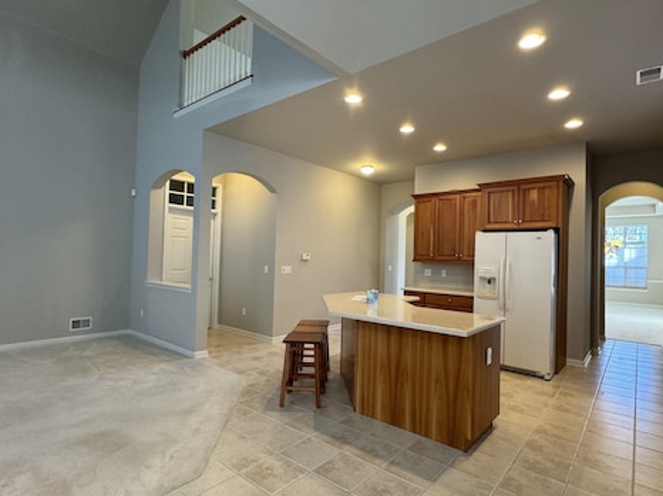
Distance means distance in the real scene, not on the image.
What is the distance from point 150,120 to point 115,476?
5.24 metres

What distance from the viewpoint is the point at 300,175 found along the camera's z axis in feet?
19.9

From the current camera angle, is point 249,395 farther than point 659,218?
No

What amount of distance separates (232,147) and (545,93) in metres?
3.75

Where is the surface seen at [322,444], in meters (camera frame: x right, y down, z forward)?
(-0.06, 1.41, 2.67)

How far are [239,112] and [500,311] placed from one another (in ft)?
12.6

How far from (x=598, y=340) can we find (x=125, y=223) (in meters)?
7.78

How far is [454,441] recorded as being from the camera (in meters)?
2.61

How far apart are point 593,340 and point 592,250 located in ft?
4.45

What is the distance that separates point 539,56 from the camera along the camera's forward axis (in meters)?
2.76

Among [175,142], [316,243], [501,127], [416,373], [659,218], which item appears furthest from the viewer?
[659,218]

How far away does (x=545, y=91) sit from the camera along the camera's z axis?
3.32 meters

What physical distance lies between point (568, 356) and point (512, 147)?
2.84 meters

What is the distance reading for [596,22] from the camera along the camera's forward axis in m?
2.38

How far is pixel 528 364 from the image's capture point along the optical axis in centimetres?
427

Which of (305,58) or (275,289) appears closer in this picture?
(305,58)

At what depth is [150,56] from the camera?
613 cm

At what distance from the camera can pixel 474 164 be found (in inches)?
215

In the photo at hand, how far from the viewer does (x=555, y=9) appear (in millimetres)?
2269

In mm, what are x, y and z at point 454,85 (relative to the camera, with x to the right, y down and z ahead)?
(1100, -1443, 3303)

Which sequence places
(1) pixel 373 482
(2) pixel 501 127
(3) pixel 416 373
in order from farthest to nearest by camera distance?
(2) pixel 501 127 > (3) pixel 416 373 > (1) pixel 373 482

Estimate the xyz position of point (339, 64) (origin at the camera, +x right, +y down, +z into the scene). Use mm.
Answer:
(68, -1492, 3041)
